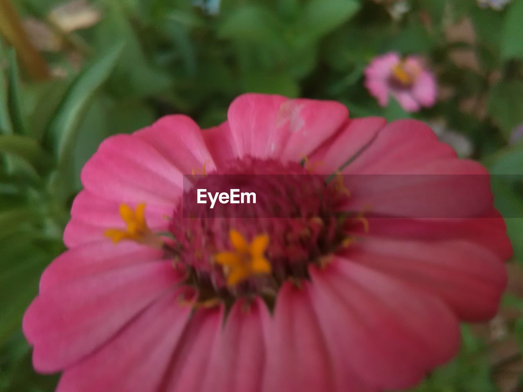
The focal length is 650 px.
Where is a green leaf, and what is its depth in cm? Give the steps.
Pixel: (78, 103)
Opposite edges: (52, 150), (119, 43)
Size in pixels = √((119 - 52)² + (150 - 43)²) = 126 px
Actual size ≈ 3.0 cm
Distance = focal length · actual size / size in pixels = 650 · 3.0 / 126 = 15.5 cm
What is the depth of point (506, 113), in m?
0.196
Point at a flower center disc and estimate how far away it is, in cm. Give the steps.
Pixel: (270, 217)
Opposite edges: (175, 246), (345, 199)
Size in pixels = √((345 - 175)² + (246 - 199)²) = 176 px
Actual size ≈ 2.8 cm
Distance = focal length · actual size / size in pixels = 650 · 2.8 / 176 = 10.3 cm
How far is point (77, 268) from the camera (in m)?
0.104
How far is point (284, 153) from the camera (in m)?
0.116
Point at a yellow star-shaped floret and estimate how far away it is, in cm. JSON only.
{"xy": [244, 258], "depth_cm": 9.4}
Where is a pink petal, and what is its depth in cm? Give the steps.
Pixel: (441, 272)
Opposite edges: (358, 245), (502, 290)
Size in pixels = √((502 - 358)² + (290 - 245)²) = 151 px
Actual size ≈ 2.1 cm
Distance = focal length · actual size / size in pixels = 650 · 2.1 / 151 = 9.0 cm
